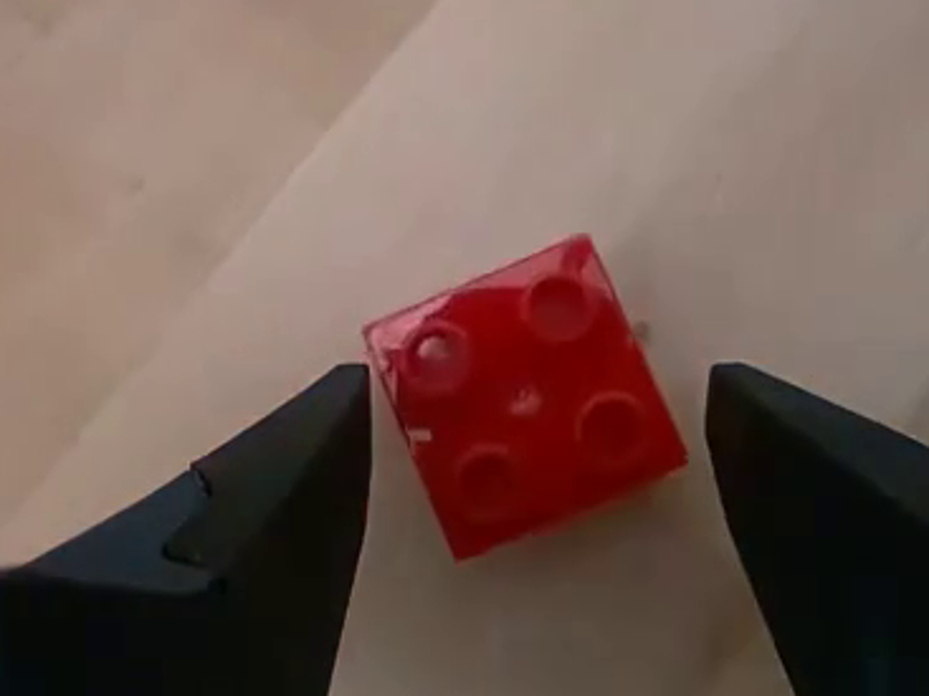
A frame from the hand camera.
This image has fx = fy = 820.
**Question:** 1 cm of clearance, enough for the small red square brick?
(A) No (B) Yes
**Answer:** A

